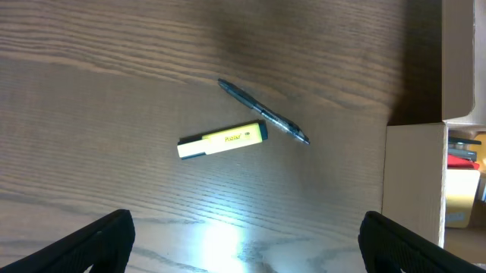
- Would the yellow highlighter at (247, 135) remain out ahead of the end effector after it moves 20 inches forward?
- No
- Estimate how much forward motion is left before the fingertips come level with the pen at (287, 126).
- Approx. 8.9 inches
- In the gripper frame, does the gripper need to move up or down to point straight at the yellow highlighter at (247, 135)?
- Down
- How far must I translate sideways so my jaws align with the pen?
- Right by 2.2 inches
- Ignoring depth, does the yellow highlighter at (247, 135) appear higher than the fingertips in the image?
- Yes
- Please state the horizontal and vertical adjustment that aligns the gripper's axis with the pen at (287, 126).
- Right by 2.2 inches and down by 2.3 inches
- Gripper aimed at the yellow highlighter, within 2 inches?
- No
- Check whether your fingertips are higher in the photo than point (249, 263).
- Yes
